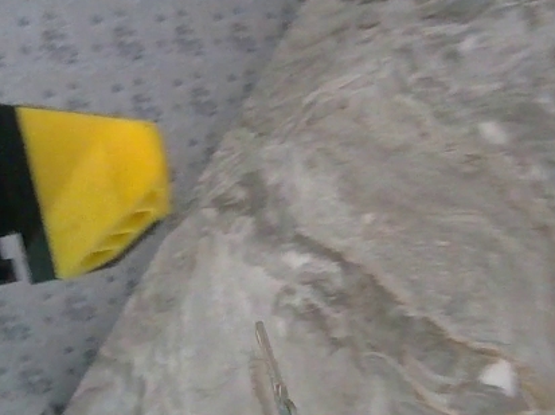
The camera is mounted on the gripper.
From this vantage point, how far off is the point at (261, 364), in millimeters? 432 mm, roughly.
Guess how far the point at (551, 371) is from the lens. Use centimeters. Maybe 25.7 cm.
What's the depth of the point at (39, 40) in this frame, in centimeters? 67.7 cm from the camera.
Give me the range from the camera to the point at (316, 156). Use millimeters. The camera is 536 mm from the point at (316, 156).
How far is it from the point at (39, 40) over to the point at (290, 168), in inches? I'd say 14.5 in.
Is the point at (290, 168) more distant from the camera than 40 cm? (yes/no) yes
